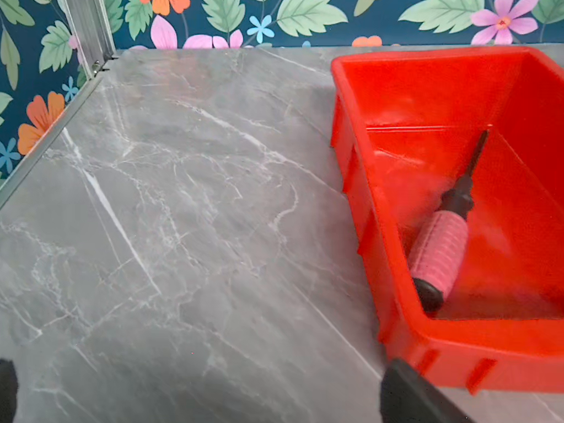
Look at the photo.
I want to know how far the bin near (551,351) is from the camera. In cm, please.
15.4
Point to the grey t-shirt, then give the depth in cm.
not found
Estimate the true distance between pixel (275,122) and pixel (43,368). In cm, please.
24.5
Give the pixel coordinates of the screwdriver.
(438,244)
